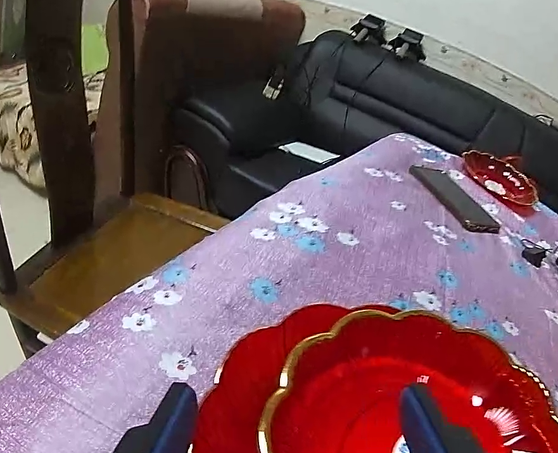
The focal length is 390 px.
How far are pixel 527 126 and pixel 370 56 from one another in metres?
0.702

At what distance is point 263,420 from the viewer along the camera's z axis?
5.22 inches

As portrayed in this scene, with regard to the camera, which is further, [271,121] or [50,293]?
[271,121]

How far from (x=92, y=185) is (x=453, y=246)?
0.620 meters

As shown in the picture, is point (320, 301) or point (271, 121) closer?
point (320, 301)

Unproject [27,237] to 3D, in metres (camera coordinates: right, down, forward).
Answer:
(-1.011, 0.005, 1.331)

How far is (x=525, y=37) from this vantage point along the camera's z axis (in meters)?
1.303

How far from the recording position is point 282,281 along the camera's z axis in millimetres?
290

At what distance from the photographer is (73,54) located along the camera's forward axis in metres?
0.550

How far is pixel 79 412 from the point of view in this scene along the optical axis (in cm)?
16.7

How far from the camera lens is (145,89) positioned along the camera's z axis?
116.7cm

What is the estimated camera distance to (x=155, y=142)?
1.341 metres

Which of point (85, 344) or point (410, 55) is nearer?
point (85, 344)

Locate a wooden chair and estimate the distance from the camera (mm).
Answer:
(47, 144), 554 mm

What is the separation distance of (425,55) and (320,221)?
1.551m

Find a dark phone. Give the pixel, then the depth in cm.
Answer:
(453, 197), 52.7 cm

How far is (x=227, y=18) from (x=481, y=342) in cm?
138.8

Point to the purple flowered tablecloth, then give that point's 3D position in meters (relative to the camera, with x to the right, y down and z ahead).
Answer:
[301, 264], at (0.018, 0.030, 0.311)

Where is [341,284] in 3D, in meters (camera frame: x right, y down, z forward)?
(0.050, 0.046, 0.308)

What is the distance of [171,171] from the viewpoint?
142.8 centimetres
